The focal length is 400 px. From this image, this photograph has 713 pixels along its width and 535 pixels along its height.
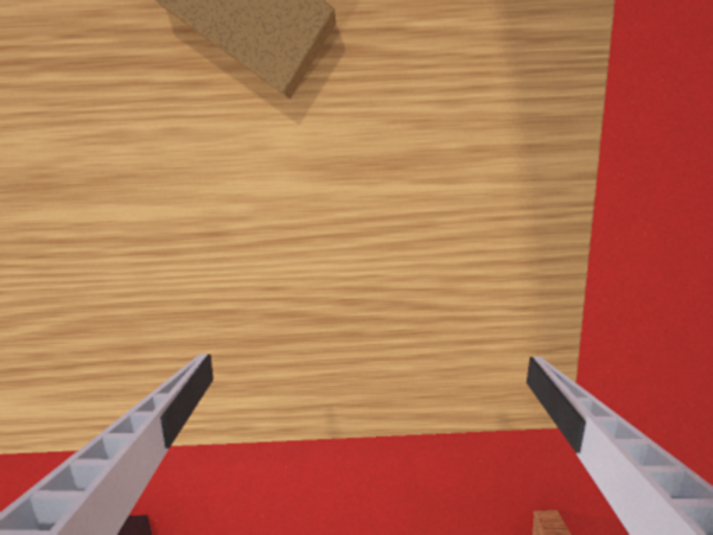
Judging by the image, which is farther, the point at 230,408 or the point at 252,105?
the point at 230,408

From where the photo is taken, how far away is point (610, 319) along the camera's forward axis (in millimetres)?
1203

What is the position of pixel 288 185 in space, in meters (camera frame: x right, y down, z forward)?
(-0.044, -0.053, 0.260)

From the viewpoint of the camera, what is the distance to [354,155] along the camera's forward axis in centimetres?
25.6

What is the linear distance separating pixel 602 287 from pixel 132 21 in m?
1.285

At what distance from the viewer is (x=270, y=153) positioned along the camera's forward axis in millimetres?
255

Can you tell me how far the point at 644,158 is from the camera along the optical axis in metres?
1.085

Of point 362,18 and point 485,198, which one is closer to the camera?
point 362,18

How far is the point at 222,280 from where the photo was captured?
0.906 ft

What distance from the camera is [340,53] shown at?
0.241m

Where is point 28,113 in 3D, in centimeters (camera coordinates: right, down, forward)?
(-20.2, -9.5, 24.8)

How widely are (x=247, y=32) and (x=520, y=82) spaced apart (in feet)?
0.532

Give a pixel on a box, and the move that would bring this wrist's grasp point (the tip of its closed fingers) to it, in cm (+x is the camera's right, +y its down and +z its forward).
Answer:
(262,34), offset (-5.5, -15.9, 8.0)

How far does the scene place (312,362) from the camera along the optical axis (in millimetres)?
292

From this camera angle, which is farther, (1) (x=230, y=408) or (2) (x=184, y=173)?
(1) (x=230, y=408)

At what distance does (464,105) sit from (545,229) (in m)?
0.098

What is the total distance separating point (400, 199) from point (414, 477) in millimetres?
1317

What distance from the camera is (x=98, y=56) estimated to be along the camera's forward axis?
240 millimetres
